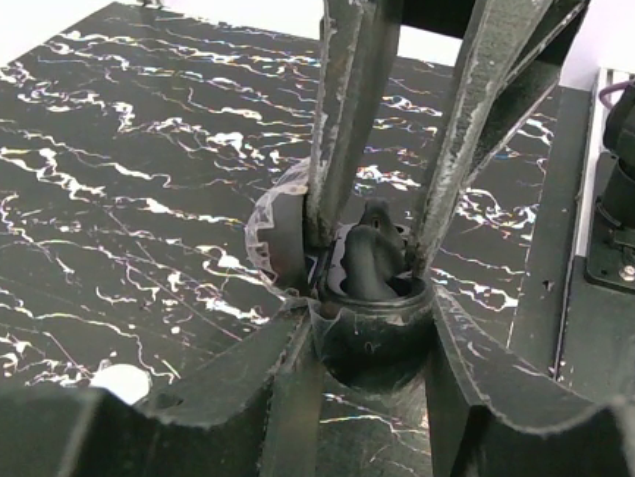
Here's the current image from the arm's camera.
the surface at <547, 317> vs the surface at <282, 391> nearer	the surface at <282, 391>
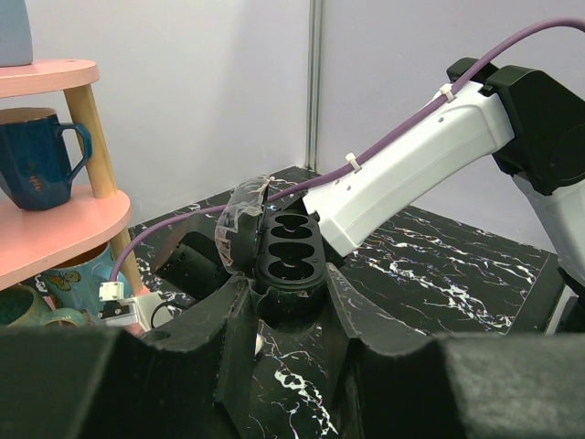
the surface at <78, 102> vs the surface at <364, 262> nearer	the surface at <78, 102>
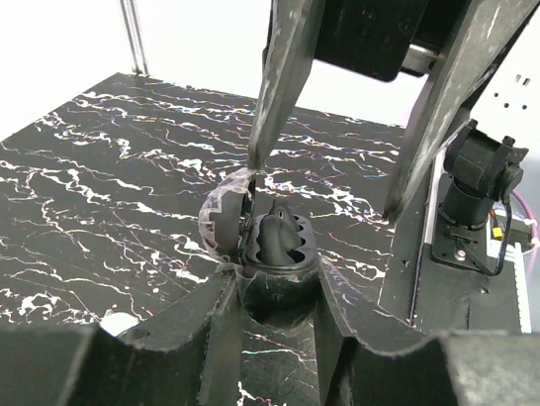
the surface at <96, 239> vs the surface at <36, 156> nearer	the surface at <96, 239>
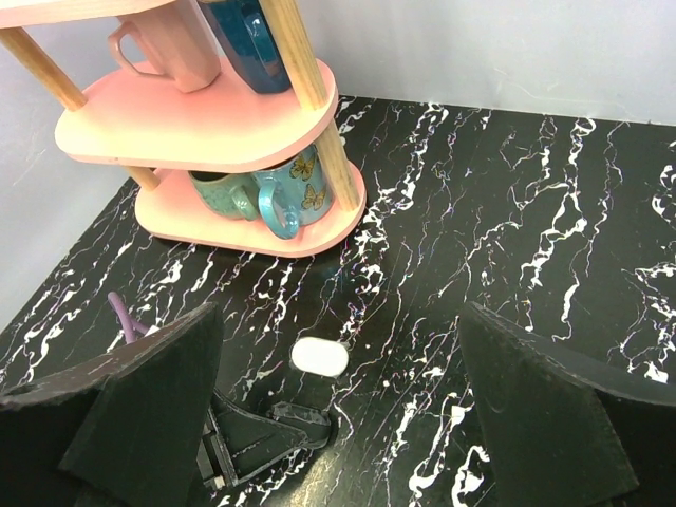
the surface at <57, 395> vs the surface at <251, 83> nearer	the surface at <57, 395>
